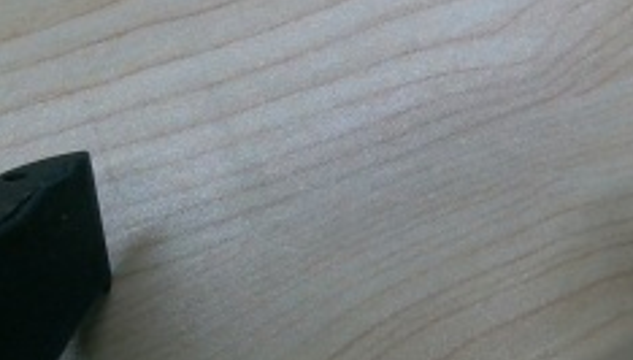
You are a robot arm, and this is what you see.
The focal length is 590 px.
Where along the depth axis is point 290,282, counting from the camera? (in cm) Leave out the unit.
10.2
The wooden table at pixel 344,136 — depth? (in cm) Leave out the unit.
11.1
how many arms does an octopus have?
an octopus has eight arms.
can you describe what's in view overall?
most of the view is a pale wood-look surface with darker grain lines running across it. a black piece with an angled edge pokes in at the lower left, and it may be part of the gripper. nothing else is clearly visible on the surface.
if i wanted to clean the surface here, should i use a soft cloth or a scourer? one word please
cloth
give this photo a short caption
close-up of pale wood grain
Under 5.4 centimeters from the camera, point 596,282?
no
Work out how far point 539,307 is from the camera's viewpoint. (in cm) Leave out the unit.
9.8
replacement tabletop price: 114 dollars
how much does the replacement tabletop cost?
the replacement tabletop costs 114 dollars.
